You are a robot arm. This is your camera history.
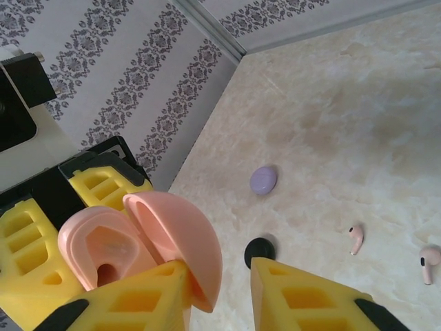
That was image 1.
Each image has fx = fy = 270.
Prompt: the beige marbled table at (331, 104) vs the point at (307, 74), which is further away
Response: point at (307, 74)

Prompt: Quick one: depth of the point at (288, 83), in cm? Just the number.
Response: 55.5

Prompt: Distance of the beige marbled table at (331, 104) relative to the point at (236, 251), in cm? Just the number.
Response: 28.8

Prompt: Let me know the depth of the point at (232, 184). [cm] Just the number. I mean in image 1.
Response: 53.6

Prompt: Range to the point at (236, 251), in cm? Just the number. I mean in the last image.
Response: 44.5

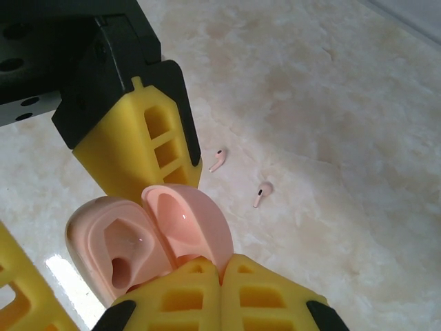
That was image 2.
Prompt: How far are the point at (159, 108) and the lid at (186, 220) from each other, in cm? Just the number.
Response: 3.8

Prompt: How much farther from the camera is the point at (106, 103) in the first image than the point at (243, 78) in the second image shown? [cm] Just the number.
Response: 27.6

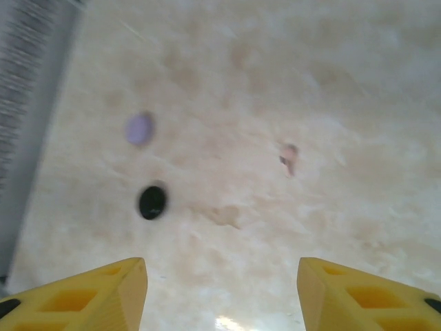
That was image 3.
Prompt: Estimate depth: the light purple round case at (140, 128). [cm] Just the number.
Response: 42.4

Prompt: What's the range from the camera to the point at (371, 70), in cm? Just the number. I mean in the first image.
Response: 41.2

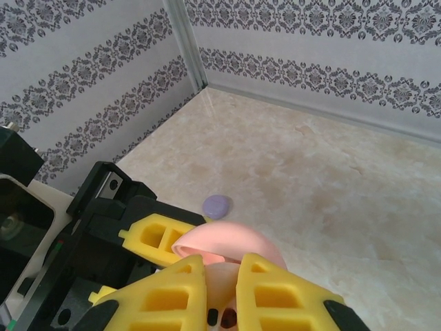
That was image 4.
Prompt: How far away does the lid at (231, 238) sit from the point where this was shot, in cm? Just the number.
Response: 10.4

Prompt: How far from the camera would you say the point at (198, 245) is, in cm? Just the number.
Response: 10.4

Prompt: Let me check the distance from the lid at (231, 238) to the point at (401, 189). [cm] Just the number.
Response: 47.3

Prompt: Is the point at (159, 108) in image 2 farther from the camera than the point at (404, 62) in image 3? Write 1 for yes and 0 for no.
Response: 0

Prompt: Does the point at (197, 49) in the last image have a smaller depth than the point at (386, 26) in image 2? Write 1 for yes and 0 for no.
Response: 0

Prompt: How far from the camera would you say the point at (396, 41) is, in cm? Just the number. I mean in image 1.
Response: 40.2

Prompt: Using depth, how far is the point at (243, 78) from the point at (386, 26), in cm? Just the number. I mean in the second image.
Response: 24.3

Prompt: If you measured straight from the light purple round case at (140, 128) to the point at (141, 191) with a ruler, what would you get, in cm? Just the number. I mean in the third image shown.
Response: 9.8

